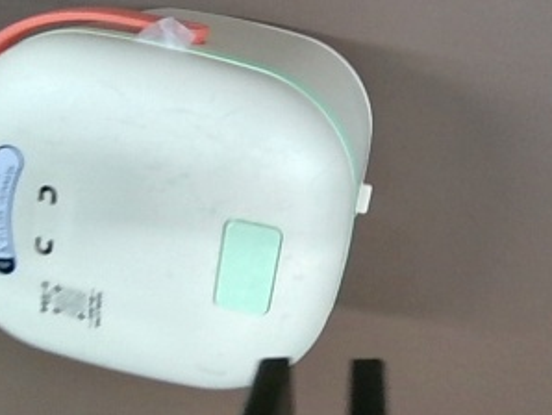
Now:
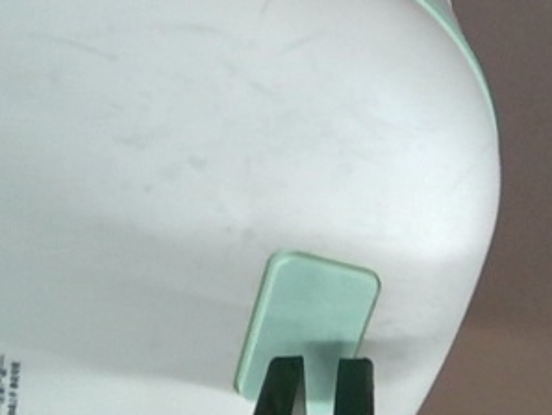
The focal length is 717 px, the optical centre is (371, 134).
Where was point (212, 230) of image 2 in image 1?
[194, 210]
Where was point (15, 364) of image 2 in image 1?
[99, 293]
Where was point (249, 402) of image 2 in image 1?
[223, 310]
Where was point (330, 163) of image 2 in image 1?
[249, 171]
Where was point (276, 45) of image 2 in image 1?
[218, 115]
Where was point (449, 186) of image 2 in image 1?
[311, 180]
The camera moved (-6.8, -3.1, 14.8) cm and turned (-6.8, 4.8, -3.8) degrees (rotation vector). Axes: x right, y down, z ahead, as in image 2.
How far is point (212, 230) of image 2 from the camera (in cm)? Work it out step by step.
In image 1: (194, 210)
Lens distortion: small
Corrected for the turn = (194, 210) rotated by (6.8, -4.8, 3.8) degrees = (128, 111)
Disparity in y = 111 - 230 = -119 px
Pixels from centre = 111 - 134 = -23 px
Depth = (focal length * move down - pixels from centre * move ahead) / disparity = (717 * (-3.1) - (-23) * 14.8) / (-119) = (-2222.7 - (-340.4)) / (-119) = -1882.3 / (-119) = 15.8 cm
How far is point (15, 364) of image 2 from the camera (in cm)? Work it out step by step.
In image 1: (99, 293)
Lens distortion: small
Corrected for the turn = (99, 293) rotated by (6.8, -4.8, 3.8) degrees = (26, 189)
Disparity in y = 189 - 364 = -175 px
Pixels from centre = 189 - 134 = 55 px
Depth = (focal length * move down - pixels from centre * move ahead) / disparity = (717 * (-3.1) - 55 * 14.8) / (-175) = (-2222.7 - 814) / (-175) = -3036.7 / (-175) = 17.4 cm
